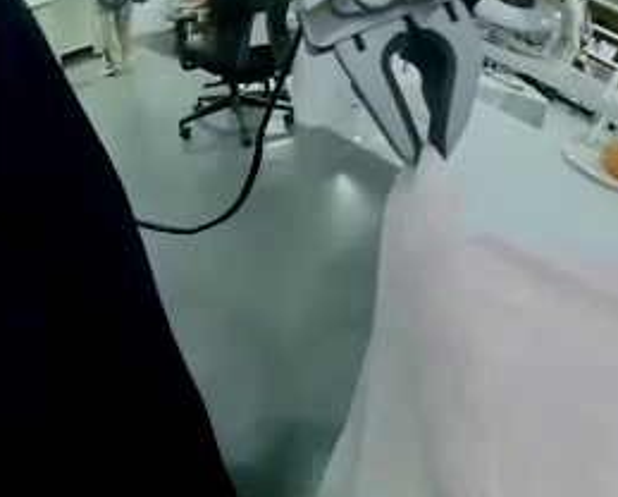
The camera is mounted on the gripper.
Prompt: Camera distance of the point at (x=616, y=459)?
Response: 0.14 m.

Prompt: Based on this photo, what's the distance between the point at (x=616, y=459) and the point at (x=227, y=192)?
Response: 1.75 m.

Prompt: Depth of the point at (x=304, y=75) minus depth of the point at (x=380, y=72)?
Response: 1.91 m.

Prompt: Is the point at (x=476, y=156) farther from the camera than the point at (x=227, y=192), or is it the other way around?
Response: The point at (x=227, y=192).

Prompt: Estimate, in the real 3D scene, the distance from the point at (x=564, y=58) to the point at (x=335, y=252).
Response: 1.41 m.

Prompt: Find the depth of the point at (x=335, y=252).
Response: 1.50 m.

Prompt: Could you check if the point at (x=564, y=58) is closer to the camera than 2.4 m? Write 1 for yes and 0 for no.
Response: 1

